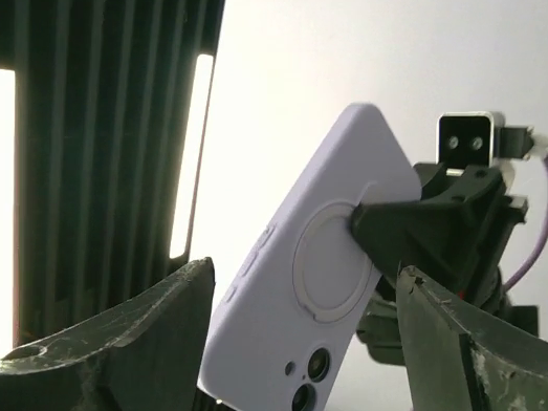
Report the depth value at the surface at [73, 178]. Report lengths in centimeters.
approx. 211.2cm

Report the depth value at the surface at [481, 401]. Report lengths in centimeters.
approx. 7.2cm

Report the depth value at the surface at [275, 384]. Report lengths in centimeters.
approx. 18.8cm

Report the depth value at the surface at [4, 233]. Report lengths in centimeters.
approx. 193.8cm

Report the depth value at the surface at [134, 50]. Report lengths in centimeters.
approx. 215.9cm

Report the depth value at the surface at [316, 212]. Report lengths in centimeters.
approx. 19.7cm

